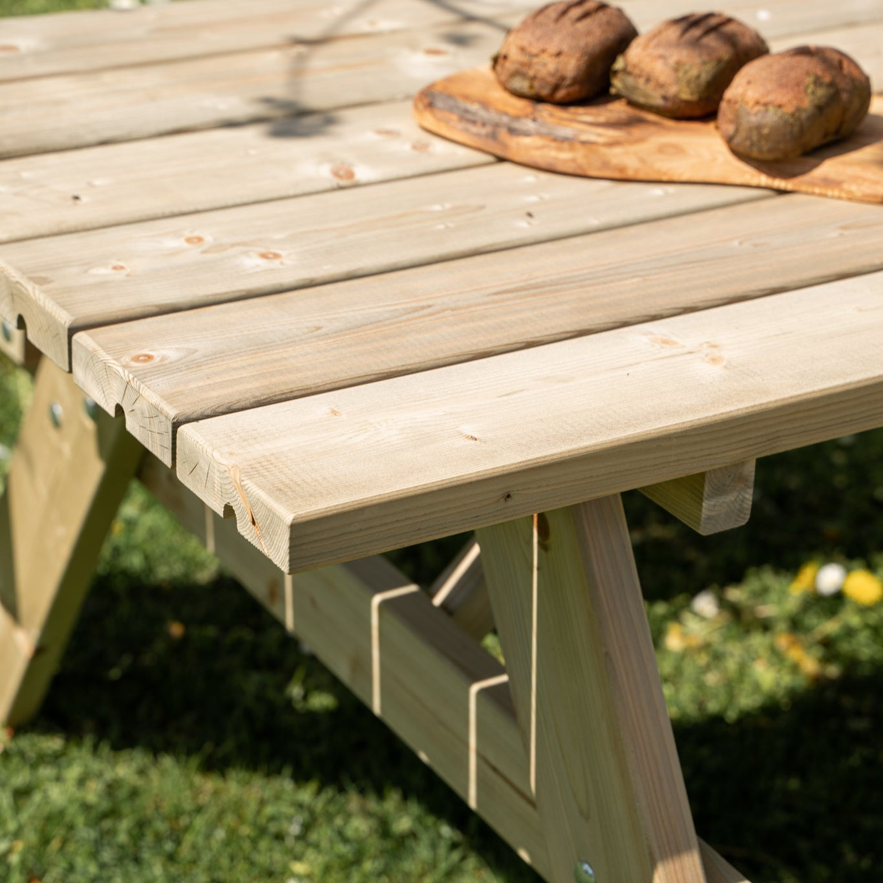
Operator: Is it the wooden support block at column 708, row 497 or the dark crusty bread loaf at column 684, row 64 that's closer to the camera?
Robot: It looks like the wooden support block is nearer.
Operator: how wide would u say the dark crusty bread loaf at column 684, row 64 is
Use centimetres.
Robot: 10.7 cm, roughly.
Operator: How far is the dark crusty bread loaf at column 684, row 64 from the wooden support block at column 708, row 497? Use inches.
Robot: They're about 24.4 in apart.
